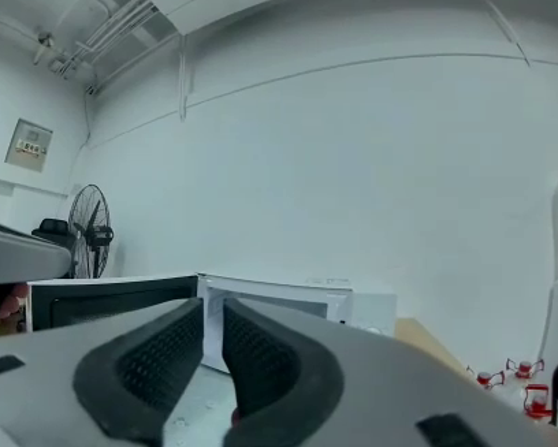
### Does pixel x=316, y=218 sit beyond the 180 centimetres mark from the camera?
no

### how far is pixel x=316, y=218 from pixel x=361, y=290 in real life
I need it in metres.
0.683

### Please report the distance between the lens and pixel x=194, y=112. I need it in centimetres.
131.1

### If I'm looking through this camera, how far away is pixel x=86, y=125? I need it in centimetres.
170.0

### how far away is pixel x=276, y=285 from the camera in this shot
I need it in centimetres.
42.9

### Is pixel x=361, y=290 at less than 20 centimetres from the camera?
no

